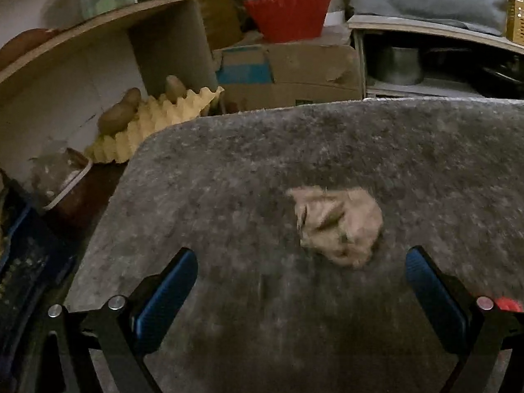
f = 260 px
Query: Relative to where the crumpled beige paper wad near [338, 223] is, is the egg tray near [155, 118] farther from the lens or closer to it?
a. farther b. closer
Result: a
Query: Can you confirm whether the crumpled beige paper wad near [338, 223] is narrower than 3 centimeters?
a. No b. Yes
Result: a
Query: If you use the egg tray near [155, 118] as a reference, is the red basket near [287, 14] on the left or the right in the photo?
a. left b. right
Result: b
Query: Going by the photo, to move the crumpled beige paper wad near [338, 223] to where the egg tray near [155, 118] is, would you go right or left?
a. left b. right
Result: a
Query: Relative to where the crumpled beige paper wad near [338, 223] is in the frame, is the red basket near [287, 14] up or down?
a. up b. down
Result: a
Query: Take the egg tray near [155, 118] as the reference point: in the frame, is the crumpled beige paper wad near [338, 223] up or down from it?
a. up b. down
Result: b
